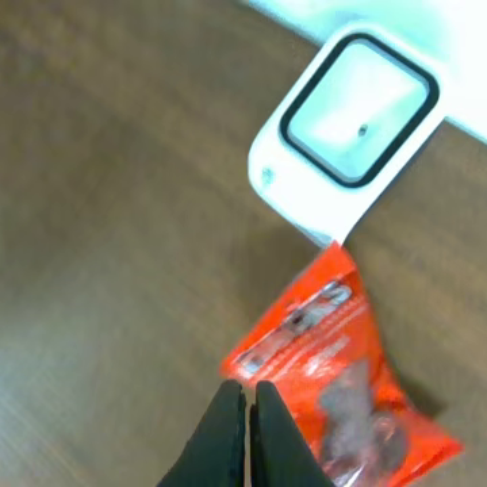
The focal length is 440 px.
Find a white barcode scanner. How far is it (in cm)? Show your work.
Position in the image: (359, 114)
Endpoints: (279, 212), (410, 48)
Apparent size = √((410 − 279)² + (212 − 48)²) = 210 px
Physical size ≈ 14.2 cm
Depth = focal length × physical size ÷ apparent size = 440 × 14.2 ÷ 210 = 29.8 cm
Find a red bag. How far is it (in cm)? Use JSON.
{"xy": [310, 351], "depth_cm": 32.0}
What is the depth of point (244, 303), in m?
0.33
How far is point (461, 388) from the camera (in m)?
0.30
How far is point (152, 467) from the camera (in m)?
0.31
